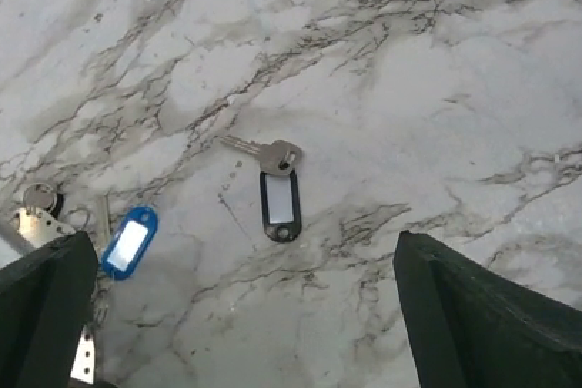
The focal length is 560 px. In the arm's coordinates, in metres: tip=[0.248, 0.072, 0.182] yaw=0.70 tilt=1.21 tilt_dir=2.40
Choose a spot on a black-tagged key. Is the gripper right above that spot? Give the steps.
Black-tagged key: at (278, 204)
Going straight down, the gripper lands at: (360, 304)
Error right in the picture: about -0.043 m
Error up in the picture: about 0.058 m
Picture right, in the arm's axes = (cos(yaw), sin(yaw)) = (cos(0.70), sin(0.70)) = (0.765, 0.644)
Picture up, in the arm's axes = (-sin(yaw), cos(yaw)) = (-0.644, 0.765)
Move = error right * picture right + error up * picture up = -0.043 * (0.765, 0.644) + 0.058 * (-0.644, 0.765) = (-0.070, 0.017) m
Goal = tip + move = (0.248, 0.072) + (-0.070, 0.017) = (0.178, 0.089) m
Distance to move = sqrt((-0.070)^2 + 0.017^2) = 0.072 m
Lined up (within 0.02 m)? 0.072 >= 0.02, so no
